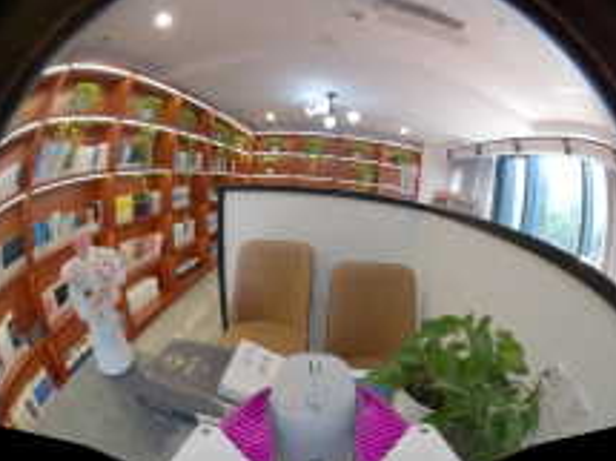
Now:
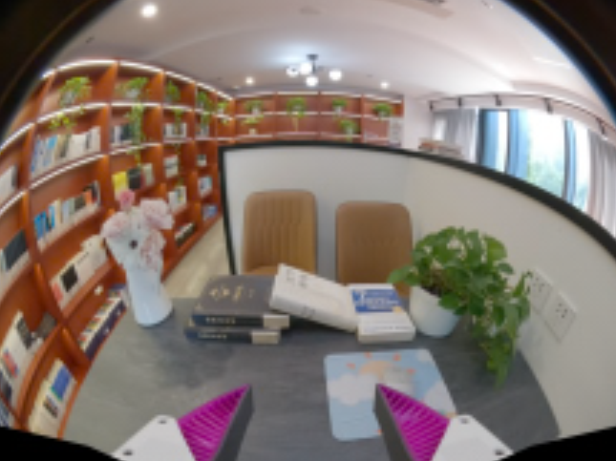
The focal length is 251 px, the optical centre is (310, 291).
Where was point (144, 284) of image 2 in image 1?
[103, 334]
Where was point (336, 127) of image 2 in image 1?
[353, 173]
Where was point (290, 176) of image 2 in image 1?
[291, 225]
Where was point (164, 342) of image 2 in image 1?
[117, 398]
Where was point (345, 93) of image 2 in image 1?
[365, 138]
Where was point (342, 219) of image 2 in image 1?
[337, 280]
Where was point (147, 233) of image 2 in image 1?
[99, 285]
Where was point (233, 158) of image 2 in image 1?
[233, 201]
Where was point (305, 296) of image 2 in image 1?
[259, 385]
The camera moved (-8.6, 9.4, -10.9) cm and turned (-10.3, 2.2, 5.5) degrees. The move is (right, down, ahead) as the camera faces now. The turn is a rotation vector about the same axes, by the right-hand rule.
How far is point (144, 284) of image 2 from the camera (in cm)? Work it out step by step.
In image 1: (103, 334)
Lens distortion: too large to triangulate
Depth ≈ 55.4 cm
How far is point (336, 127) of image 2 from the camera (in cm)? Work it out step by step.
In image 1: (353, 173)
Lens distortion: too large to triangulate
Depth ≈ 378.7 cm
